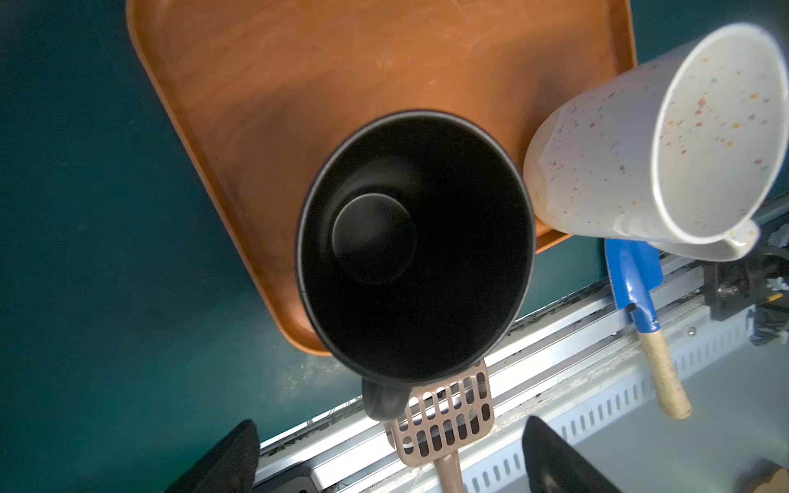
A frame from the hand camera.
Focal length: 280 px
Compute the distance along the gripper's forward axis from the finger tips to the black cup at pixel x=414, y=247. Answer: Around 4.3 inches forward.
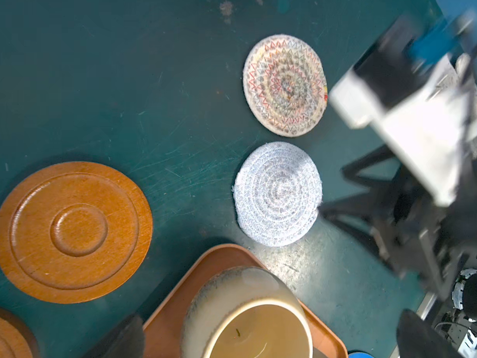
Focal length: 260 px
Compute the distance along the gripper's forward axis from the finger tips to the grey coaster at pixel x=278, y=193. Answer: Around 7.0 inches forward.
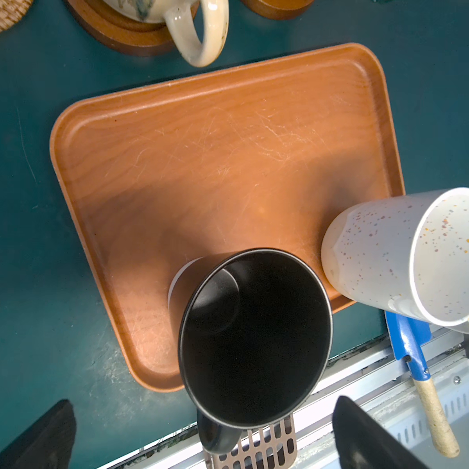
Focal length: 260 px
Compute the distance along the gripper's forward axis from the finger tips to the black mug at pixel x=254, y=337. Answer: Around 3.2 inches forward.
